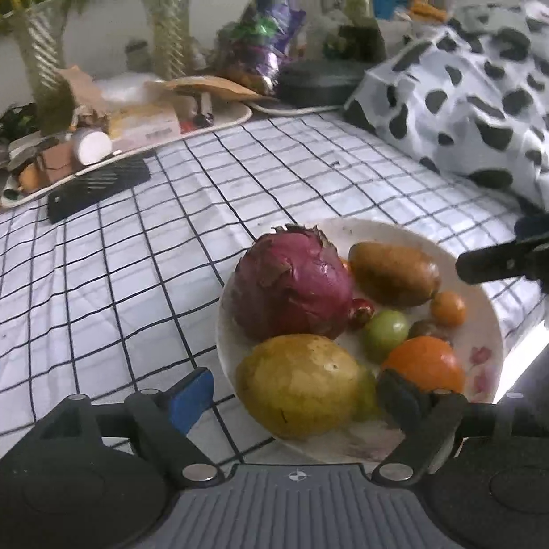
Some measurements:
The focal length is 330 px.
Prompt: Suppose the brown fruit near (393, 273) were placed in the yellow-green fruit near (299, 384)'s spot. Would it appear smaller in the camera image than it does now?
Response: no

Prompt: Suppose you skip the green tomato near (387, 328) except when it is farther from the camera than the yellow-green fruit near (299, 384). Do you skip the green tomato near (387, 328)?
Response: no

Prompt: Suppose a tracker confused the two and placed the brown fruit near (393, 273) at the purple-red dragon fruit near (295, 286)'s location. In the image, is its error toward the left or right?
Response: left

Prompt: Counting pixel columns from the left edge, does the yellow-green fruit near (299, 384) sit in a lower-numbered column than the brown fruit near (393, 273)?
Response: yes

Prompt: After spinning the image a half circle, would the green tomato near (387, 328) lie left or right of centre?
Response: left

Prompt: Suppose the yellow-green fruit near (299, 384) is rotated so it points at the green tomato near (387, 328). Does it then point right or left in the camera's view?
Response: right

